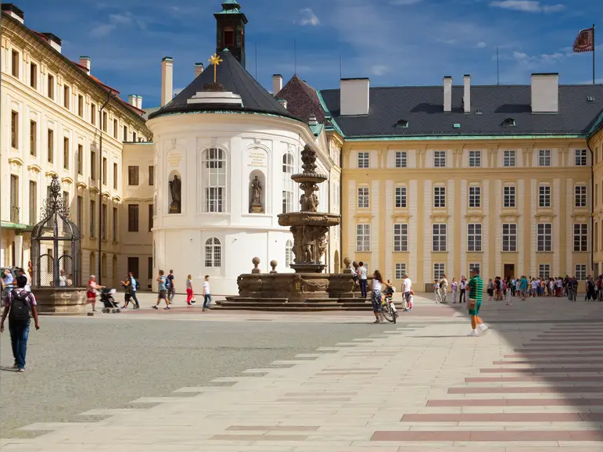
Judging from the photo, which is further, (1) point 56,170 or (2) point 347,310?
(1) point 56,170

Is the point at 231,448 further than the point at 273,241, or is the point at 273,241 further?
the point at 273,241

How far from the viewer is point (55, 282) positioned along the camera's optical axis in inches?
1447

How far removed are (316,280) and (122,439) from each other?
30316 millimetres

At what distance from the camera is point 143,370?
53.0ft

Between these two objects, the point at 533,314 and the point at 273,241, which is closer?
the point at 533,314

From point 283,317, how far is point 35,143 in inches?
1025

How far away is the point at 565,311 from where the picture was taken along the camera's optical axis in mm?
39284

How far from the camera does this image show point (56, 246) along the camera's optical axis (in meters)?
34.9

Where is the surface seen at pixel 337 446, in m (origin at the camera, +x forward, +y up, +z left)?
(8.68, -1.86, -0.30)

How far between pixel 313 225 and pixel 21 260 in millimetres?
17736

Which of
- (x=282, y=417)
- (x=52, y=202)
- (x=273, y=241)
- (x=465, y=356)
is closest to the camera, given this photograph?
(x=282, y=417)

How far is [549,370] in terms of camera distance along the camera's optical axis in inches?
591

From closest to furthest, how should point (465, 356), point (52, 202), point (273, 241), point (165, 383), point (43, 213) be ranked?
point (165, 383)
point (465, 356)
point (52, 202)
point (43, 213)
point (273, 241)

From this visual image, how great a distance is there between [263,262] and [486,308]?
1993cm

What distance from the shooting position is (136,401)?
12241mm

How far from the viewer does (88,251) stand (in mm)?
63724

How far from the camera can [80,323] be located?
30.0m

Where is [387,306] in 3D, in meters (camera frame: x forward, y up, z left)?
(30.21, -2.36, -2.54)

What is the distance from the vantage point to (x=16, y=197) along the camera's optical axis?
51.8 m

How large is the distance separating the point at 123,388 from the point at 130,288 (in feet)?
91.9

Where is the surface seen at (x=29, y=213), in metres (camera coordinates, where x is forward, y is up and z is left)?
(53.85, 0.67, 14.13)

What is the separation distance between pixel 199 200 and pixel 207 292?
22.0m
